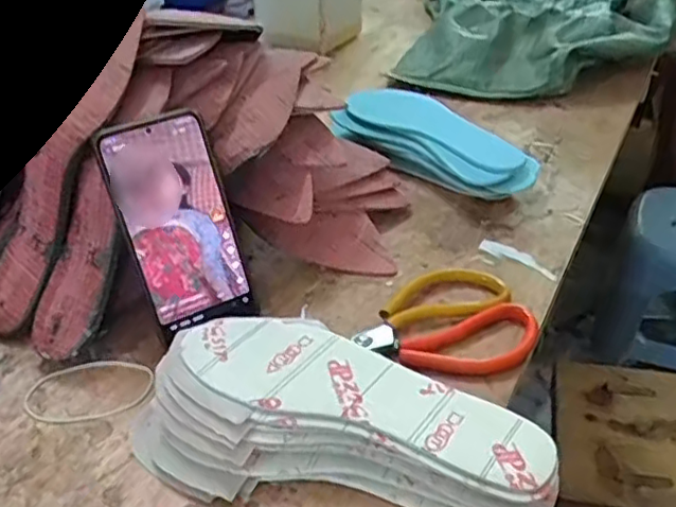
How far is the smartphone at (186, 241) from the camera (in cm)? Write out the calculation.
Edge pixels: (143, 120), (207, 321)
Actual size parallel to the image plane ≈ 15.1 cm
Apparent size = √((207 − 143)² + (321 − 120)²) = 211 px
Focal length ≈ 680 px
Depth = focal length × actual size ÷ apparent size = 680 × 15.1 ÷ 211 = 48.7 cm
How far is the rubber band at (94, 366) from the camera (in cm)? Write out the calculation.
Edge pixels: (22, 405), (154, 379)
Actual size parallel to the image plane ≈ 9.3 cm
Apparent size = √((154 − 22)² + (405 − 379)²) = 135 px
Depth = focal length × actual size ÷ apparent size = 680 × 9.3 ÷ 135 = 46.8 cm
